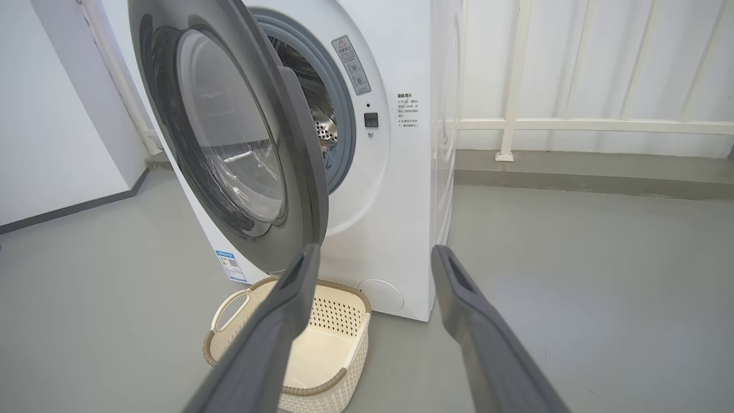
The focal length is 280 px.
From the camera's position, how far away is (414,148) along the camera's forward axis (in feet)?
1.356

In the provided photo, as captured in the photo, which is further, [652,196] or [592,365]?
[652,196]

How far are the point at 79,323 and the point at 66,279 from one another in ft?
1.028

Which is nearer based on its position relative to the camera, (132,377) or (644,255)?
(132,377)

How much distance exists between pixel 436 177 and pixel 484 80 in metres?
0.756

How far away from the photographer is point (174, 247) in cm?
101.6

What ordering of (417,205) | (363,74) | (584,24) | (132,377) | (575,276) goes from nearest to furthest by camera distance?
(363,74)
(417,205)
(132,377)
(575,276)
(584,24)

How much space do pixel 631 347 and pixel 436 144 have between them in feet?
1.778

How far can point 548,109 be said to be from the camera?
1041 millimetres

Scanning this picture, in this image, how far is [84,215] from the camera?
1368mm

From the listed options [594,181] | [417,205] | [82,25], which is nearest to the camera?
[417,205]

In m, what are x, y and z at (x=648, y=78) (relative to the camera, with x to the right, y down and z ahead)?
(0.957, -0.432, 0.908)

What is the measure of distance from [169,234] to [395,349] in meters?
1.013

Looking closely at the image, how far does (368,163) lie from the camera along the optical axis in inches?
18.57

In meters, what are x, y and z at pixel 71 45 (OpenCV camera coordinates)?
(-1.314, -0.717, 1.169)

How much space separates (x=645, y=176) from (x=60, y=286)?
6.638 feet

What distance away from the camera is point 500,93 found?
3.403ft

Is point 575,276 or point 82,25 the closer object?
point 575,276

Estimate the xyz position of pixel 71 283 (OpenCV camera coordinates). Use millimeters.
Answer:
(-978, 259, 890)

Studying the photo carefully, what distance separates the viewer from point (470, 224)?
933 millimetres

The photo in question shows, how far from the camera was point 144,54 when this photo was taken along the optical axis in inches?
17.14

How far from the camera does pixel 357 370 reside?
465 millimetres

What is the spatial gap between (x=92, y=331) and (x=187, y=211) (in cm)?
63.9
